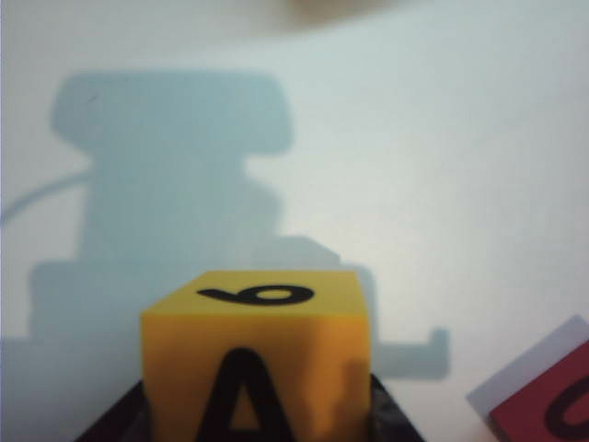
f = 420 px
The block at x=256, y=354 is located 0.013 metres from the end effector's fingertips.
